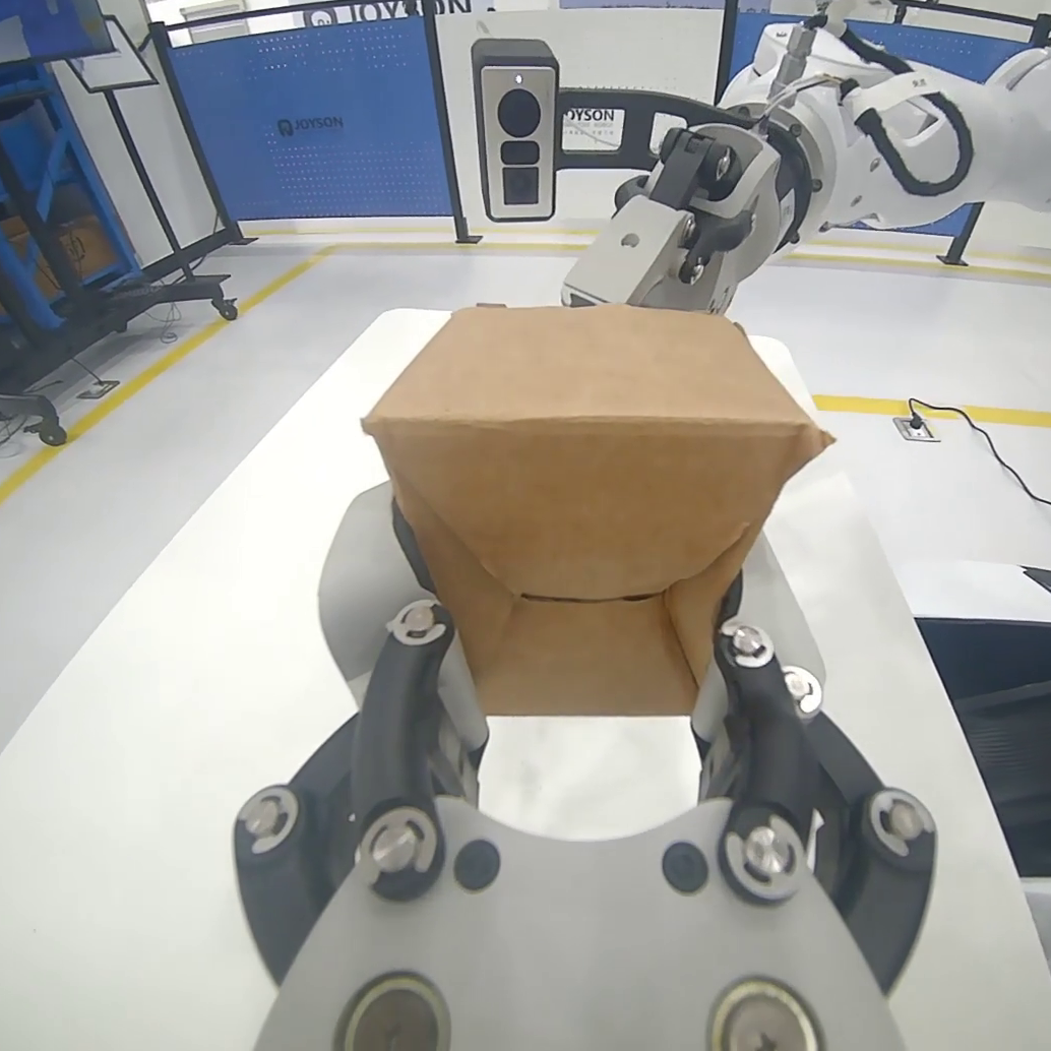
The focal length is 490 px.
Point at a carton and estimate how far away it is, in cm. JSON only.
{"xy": [590, 454], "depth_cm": 8.2}
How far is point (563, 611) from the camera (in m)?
0.113
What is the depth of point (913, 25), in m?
1.988
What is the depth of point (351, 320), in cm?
214.6
